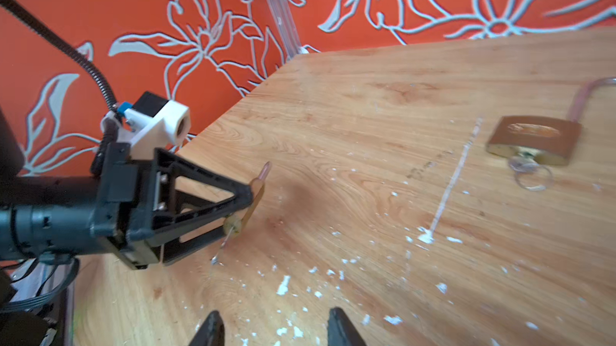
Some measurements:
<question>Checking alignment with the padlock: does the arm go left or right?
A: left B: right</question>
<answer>B</answer>
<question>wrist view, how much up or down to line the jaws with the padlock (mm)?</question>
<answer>8mm up.</answer>
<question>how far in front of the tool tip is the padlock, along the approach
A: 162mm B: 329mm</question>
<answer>A</answer>
